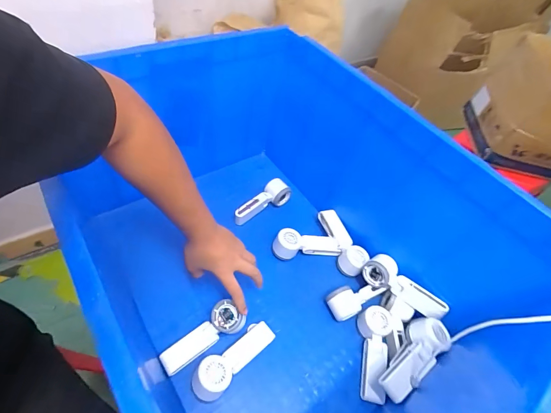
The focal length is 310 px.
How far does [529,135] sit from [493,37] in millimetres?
982

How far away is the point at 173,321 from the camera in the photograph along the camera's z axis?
1.980 ft

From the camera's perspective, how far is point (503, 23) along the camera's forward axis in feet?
5.960

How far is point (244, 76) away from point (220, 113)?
0.426 feet

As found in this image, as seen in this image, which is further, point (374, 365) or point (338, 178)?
point (338, 178)

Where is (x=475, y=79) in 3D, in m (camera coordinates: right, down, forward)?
(0.964, -0.619, 1.538)

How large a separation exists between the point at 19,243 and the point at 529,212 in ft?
4.619

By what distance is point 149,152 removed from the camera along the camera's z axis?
1.193 ft

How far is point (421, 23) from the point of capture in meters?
1.539

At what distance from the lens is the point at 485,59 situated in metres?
1.597

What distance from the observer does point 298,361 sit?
0.602 meters

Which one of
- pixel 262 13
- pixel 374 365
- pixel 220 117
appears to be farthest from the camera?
pixel 262 13

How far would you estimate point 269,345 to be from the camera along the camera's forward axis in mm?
608

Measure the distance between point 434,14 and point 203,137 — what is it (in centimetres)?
132.4

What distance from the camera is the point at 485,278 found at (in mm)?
544

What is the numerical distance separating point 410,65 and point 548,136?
106.1 centimetres

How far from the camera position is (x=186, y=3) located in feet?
4.002

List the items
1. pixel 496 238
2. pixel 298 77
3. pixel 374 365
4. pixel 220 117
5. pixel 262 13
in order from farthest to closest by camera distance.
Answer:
pixel 262 13, pixel 220 117, pixel 298 77, pixel 374 365, pixel 496 238

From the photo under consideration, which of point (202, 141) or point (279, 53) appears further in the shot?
point (202, 141)

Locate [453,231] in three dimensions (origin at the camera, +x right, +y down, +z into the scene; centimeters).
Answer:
(32.1, 4.6, 57.7)

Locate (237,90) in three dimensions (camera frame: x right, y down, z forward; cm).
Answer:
(-9.3, -27.5, 72.9)

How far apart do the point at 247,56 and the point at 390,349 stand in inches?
25.78

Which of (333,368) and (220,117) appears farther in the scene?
(220,117)
